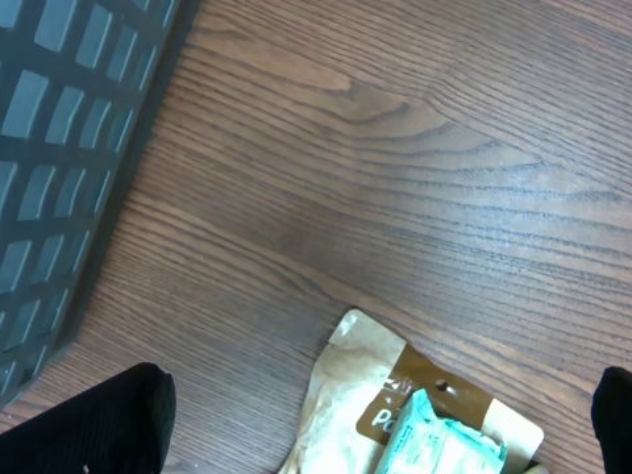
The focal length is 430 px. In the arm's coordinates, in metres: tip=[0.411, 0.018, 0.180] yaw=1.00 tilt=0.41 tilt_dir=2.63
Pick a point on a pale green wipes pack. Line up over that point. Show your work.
Pale green wipes pack: at (433, 447)
Where the gripper would land: (379, 276)
Offset right in the picture ≈ 0.033 m
Offset up in the picture ≈ -0.096 m
Picture right, in the arm's axes = (cos(yaw), sin(yaw)) = (cos(1.00), sin(1.00)) = (0.540, 0.841)
Picture up, in the arm's axes = (-sin(yaw), cos(yaw)) = (-0.841, 0.540)
Move = offset right * picture right + offset up * picture up = 0.033 * (0.540, 0.841) + (-0.096) * (-0.841, 0.540) = (0.099, -0.024) m
Target = tip + move = (0.411, 0.018) + (0.099, -0.024) = (0.510, -0.006) m
Length of the move = sqrt(0.099^2 + (-0.024)^2) = 0.102 m
Lined up before the move (within 0.02 m)? 0.102 >= 0.02, so no
